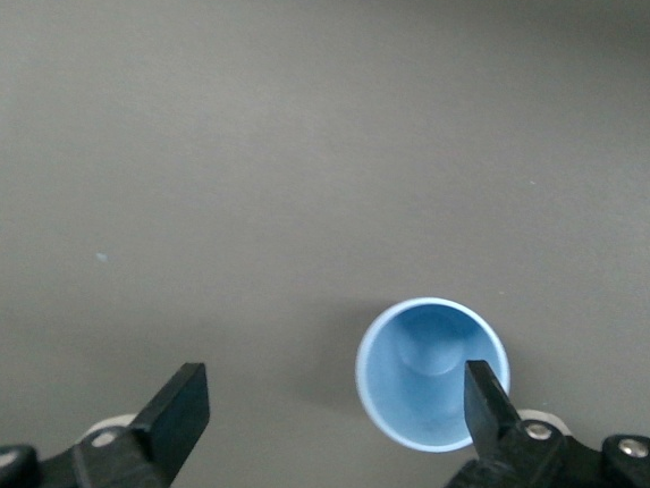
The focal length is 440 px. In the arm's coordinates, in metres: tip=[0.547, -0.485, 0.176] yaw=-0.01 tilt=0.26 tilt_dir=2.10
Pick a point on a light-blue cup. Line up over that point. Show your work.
Light-blue cup: at (415, 348)
Where the gripper would land: (382, 337)
Gap right in the picture ≈ 0.024 m
Gap up in the picture ≈ -0.011 m
Picture right, in the arm's axes = (cos(yaw), sin(yaw)) = (cos(-0.01), sin(-0.01)) = (1.000, -0.010)
Picture up, in the arm's axes = (-sin(yaw), cos(yaw)) = (0.010, 1.000)
Move = gap right × picture right + gap up × picture up = 0.024 × (1.000, -0.010) + (-0.011) × (0.010, 1.000) = (0.024, -0.011) m
Goal = tip + move = (0.547, -0.485) + (0.024, -0.011) = (0.571, -0.496) m
Distance to move = √(0.024² + (-0.011)²) = 0.026 m
Lined up to begin with (within 0.02 m)? 0.026 ≥ 0.02, so no
